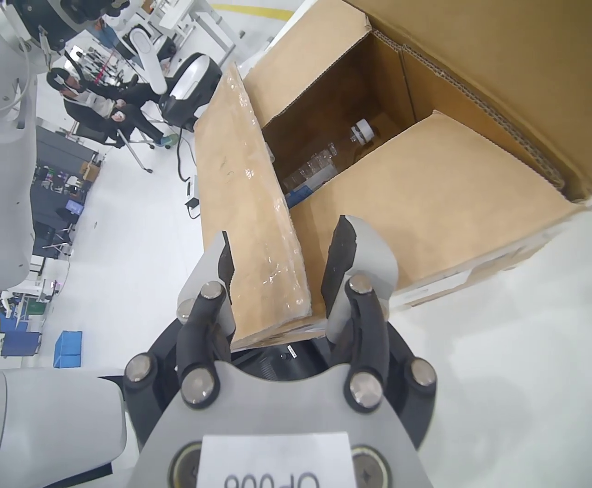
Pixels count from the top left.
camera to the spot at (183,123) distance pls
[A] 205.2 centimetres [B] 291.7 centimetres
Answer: A
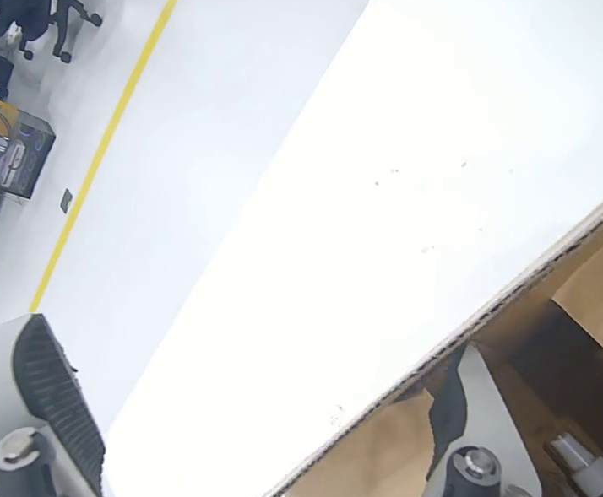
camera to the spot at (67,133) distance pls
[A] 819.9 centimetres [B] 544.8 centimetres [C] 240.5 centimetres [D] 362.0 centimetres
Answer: C
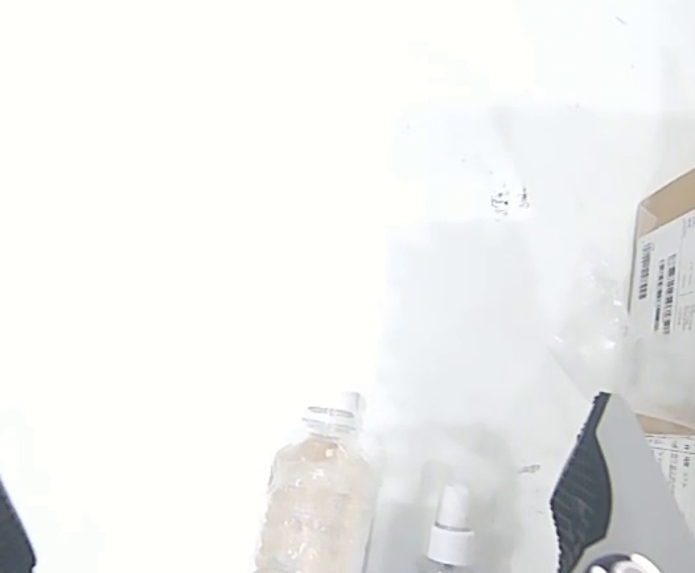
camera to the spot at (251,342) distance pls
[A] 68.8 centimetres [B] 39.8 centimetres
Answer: B
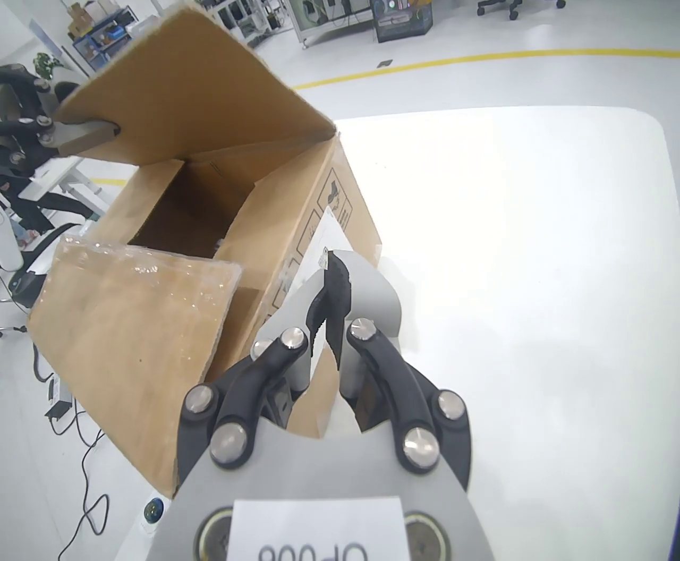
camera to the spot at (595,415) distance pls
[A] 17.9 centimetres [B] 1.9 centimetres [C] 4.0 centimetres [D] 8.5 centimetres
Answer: A
